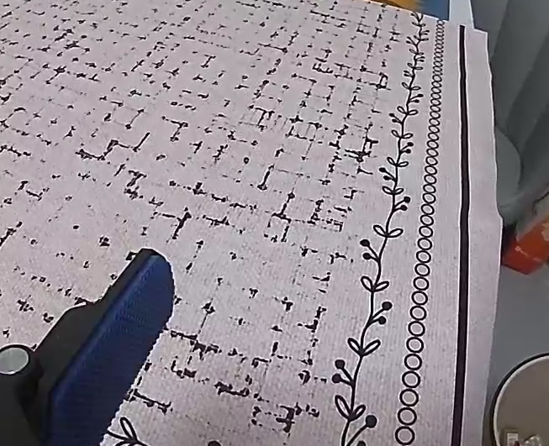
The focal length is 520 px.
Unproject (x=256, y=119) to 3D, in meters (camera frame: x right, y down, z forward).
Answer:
(-0.015, -0.085, 0.425)

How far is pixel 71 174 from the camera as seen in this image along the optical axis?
358 millimetres

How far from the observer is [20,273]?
29.7 centimetres

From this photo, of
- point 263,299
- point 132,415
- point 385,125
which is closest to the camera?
point 132,415

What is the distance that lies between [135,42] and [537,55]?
2.516 feet

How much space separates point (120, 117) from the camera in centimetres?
40.8

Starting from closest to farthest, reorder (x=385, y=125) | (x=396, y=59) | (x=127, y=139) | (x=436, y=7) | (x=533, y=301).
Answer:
(x=127, y=139)
(x=385, y=125)
(x=396, y=59)
(x=436, y=7)
(x=533, y=301)

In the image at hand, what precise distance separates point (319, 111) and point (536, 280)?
1.09 m

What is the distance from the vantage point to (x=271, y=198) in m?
0.37

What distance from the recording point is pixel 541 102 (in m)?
0.85

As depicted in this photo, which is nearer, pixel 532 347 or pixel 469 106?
pixel 469 106

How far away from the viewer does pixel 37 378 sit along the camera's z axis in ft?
0.26

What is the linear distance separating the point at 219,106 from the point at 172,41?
123 mm

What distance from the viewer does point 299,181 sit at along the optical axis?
380 millimetres

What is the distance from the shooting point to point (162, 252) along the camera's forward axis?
32.3 centimetres

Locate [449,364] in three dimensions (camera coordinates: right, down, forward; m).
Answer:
(0.097, 0.087, 0.285)

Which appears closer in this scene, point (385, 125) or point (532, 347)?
point (385, 125)

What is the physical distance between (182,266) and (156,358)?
0.214 ft

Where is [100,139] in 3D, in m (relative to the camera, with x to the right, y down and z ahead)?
(-0.138, -0.060, 0.388)

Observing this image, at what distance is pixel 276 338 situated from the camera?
291mm

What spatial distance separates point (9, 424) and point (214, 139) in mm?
349

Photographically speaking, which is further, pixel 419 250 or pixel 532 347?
pixel 532 347

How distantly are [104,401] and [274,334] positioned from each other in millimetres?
206
